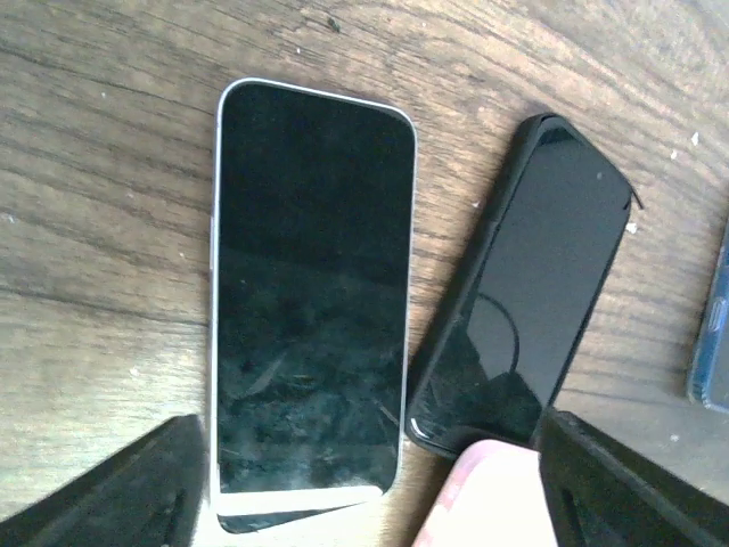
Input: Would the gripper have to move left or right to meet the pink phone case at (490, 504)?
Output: right
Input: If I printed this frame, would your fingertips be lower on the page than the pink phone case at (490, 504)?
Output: no
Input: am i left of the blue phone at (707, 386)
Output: yes
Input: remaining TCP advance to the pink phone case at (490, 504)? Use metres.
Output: approx. 0.070 m
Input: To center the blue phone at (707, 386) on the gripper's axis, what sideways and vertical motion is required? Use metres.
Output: right 0.208 m, then down 0.104 m
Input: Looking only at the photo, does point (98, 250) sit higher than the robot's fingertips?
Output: yes
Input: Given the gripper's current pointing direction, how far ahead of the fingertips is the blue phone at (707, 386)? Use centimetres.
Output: approx. 14.6 cm
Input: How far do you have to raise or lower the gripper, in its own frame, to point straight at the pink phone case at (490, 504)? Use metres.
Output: down 0.109 m
